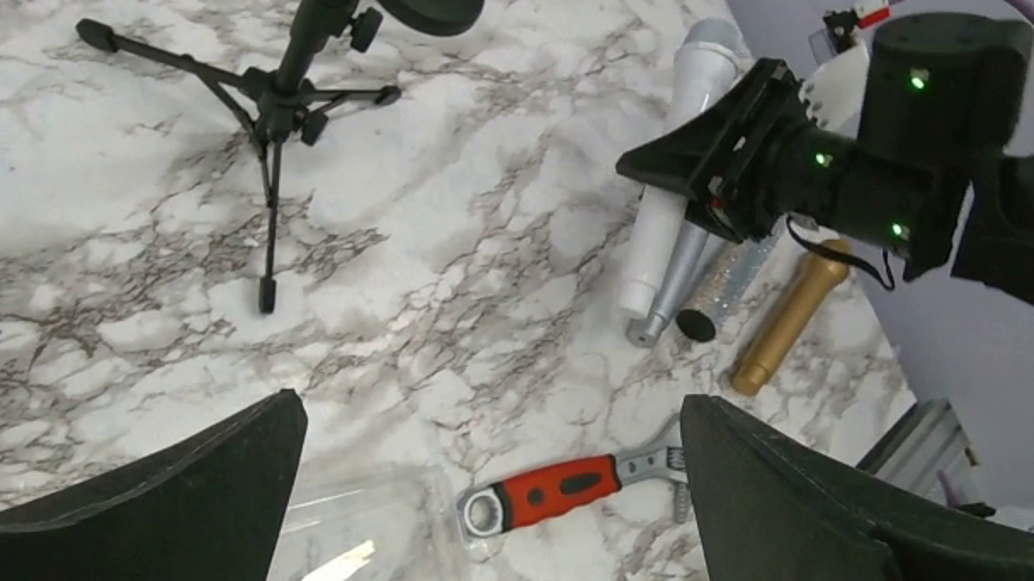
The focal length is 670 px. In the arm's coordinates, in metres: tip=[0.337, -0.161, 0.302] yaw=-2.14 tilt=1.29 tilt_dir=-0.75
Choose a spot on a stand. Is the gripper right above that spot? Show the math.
Stand: pixel (284, 95)
Going straight down, the gripper lands at: (254, 513)
Error right in the image ≈ -0.029 m, ignoring height (the point only appears right of the landing spot because of the viewpoint)
Error up in the image ≈ 0.221 m
Image right, in the arm's axes = (cos(yaw), sin(yaw)) = (cos(-2.14), sin(-2.14)) = (-0.539, -0.842)
Image up, in the arm's axes = (-sin(yaw), cos(yaw)) = (0.842, -0.539)
Move = error right × image right + error up × image up = -0.029 × (-0.539, -0.842) + 0.221 × (0.842, -0.539) = (0.202, -0.095) m
New position = tip + move = (0.337, -0.161) + (0.202, -0.095) = (0.539, -0.256) m
Length of the move = √(0.202² + (-0.095)²) = 0.223 m
Lined up (within 0.02 m)? 0.223 ≥ 0.02, so no
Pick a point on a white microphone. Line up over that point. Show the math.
White microphone: pixel (703, 73)
Going straight down, the gripper lands at: (254, 513)
Error right in the image ≈ 0.237 m
Error up in the image ≈ 0.306 m
Image right, in the arm's axes = (cos(yaw), sin(yaw)) = (cos(-2.14), sin(-2.14)) = (-0.539, -0.842)
Image up, in the arm's axes = (-sin(yaw), cos(yaw)) = (0.842, -0.539)
Move = error right × image right + error up × image up = 0.237 × (-0.539, -0.842) + 0.306 × (0.842, -0.539) = (0.130, -0.364) m
New position = tip + move = (0.337, -0.161) + (0.130, -0.364) = (0.467, -0.525) m
Length of the move = √(0.130² + (-0.364)²) = 0.387 m
Lined up to begin with (within 0.02 m)? 0.387 ≥ 0.02, so no
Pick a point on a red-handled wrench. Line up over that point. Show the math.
Red-handled wrench: pixel (538, 495)
Going straight down, the gripper lands at: (254, 513)
Error right in the image ≈ 0.183 m
Error up in the image ≈ 0.021 m
Image right, in the arm's axes = (cos(yaw), sin(yaw)) = (cos(-2.14), sin(-2.14)) = (-0.539, -0.842)
Image up, in the arm's axes = (-sin(yaw), cos(yaw)) = (0.842, -0.539)
Move = error right × image right + error up × image up = 0.183 × (-0.539, -0.842) + 0.021 × (0.842, -0.539) = (-0.081, -0.165) m
New position = tip + move = (0.337, -0.161) + (-0.081, -0.165) = (0.256, -0.326) m
Length of the move = √((-0.081)² + (-0.165)²) = 0.184 m
Lined up to begin with (within 0.02 m)? 0.184 ≥ 0.02, so no
